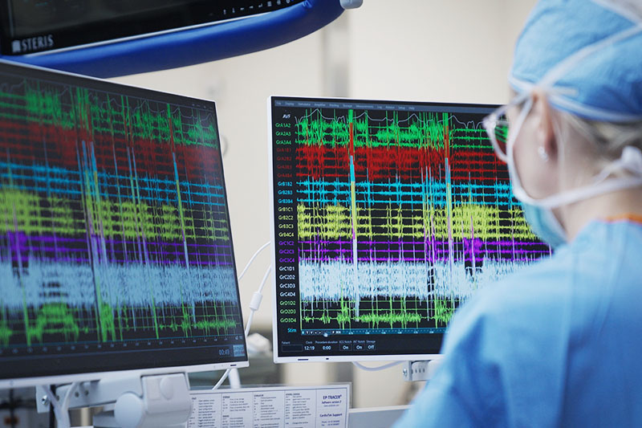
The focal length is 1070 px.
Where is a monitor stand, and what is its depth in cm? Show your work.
Pixel: (127, 400)
Edge pixels: (36, 400), (190, 401)
Apparent size = √((190 − 36)² + (401 − 400)²) = 154 px
Real size ≈ 15.7 cm
Distance = focal length × real size / apparent size = 1070 × 15.7 / 154 = 109.1 cm
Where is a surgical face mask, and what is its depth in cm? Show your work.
Pixel: (532, 209)
Edge pixels: (518, 99), (551, 246)
Apparent size = √((551 − 518)² + (246 − 99)²) = 151 px
Real size ≈ 14.8 cm
Distance = focal length × real size / apparent size = 1070 × 14.8 / 151 = 104.9 cm
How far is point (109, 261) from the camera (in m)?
1.117
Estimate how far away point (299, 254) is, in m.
1.323
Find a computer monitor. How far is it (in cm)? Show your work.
Pixel: (383, 224)
Edge pixels: (323, 359), (439, 103)
Apparent size = √((439 − 323)² + (359 − 103)²) = 281 px
Real size ≈ 35.5 cm
Distance = focal length × real size / apparent size = 1070 × 35.5 / 281 = 135.2 cm
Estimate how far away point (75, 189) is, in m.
1.100
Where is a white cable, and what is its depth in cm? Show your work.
Pixel: (252, 307)
Edge pixels: (215, 389), (268, 242)
Apparent size = √((268 − 215)² + (389 − 242)²) = 156 px
Real size ≈ 20.8 cm
Distance = focal length × real size / apparent size = 1070 × 20.8 / 156 = 142.7 cm
